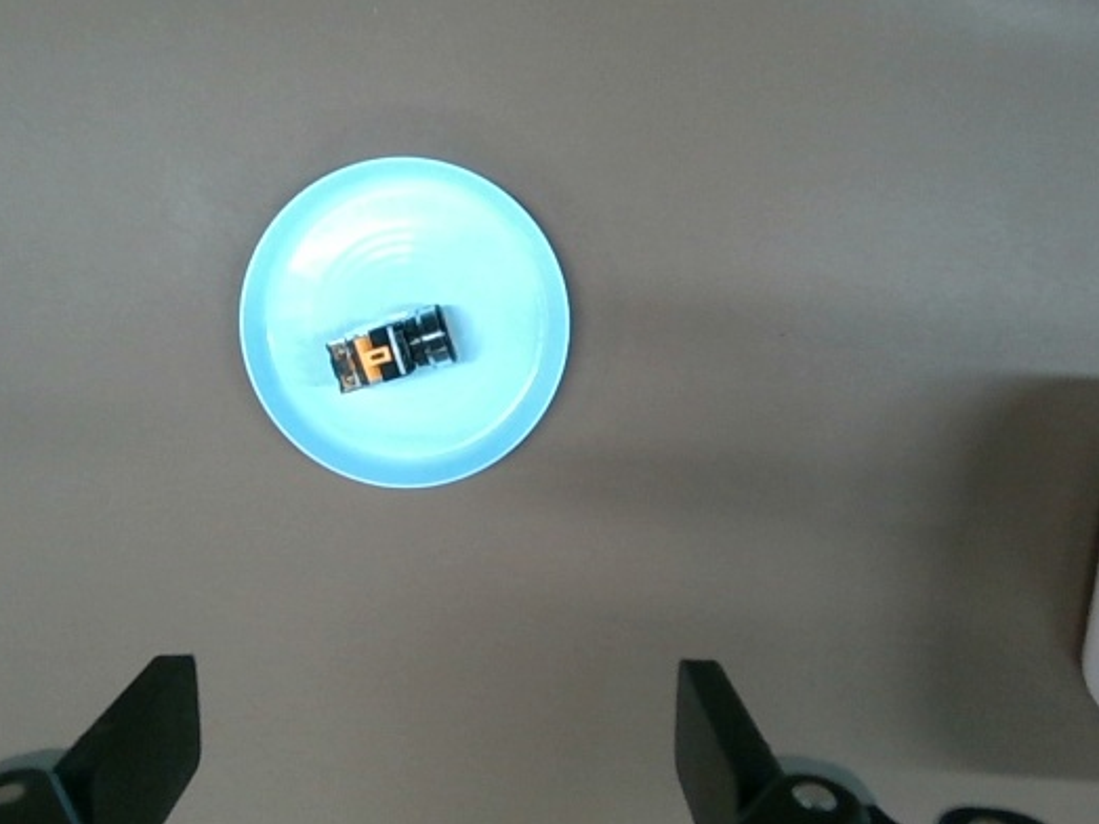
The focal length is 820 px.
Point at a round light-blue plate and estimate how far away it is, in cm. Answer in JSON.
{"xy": [389, 238], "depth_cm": 46.3}
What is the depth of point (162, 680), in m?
0.137
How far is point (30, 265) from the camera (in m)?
0.473
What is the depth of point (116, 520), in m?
0.497
